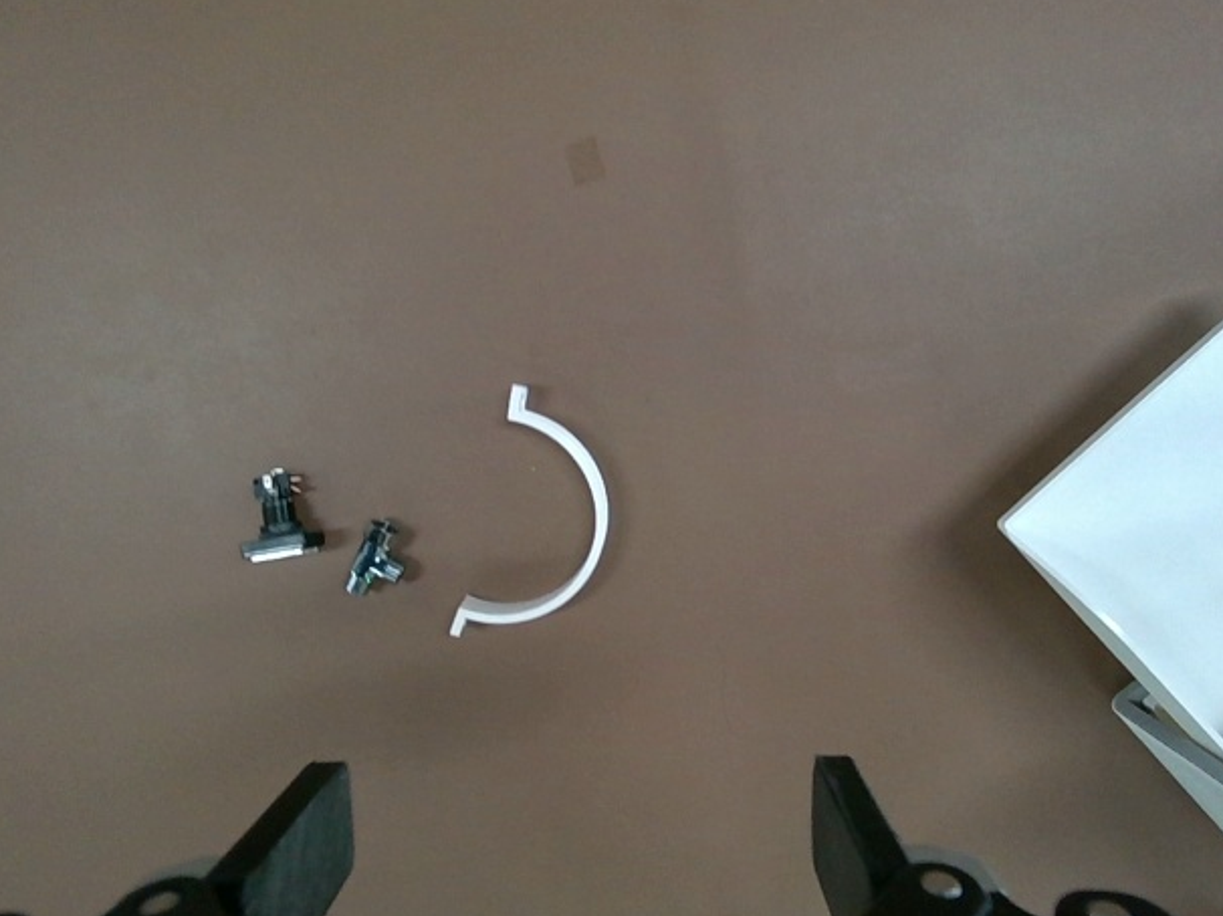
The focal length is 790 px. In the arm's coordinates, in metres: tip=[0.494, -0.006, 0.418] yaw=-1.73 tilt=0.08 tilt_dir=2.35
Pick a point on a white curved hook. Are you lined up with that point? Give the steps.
White curved hook: at (483, 612)
Going straight down, the gripper lands at: (648, 478)
Gap right in the picture ≈ -0.128 m
Gap up in the picture ≈ -0.100 m
Picture right, in the arm's axes = (cos(yaw), sin(yaw)) = (cos(-1.73), sin(-1.73)) = (-0.159, -0.987)
Picture up, in the arm's axes = (-sin(yaw), cos(yaw)) = (0.987, -0.159)
Move = gap right * picture right + gap up * picture up = -0.128 * (-0.159, -0.987) + (-0.100) * (0.987, -0.159) = (-0.078, 0.142) m
New position = tip + move = (0.494, -0.006) + (-0.078, 0.142) = (0.416, 0.136) m
Length of the move = sqrt((-0.078)^2 + 0.142^2) = 0.162 m
Lined up (within 0.02 m)? 0.162 >= 0.02, so no
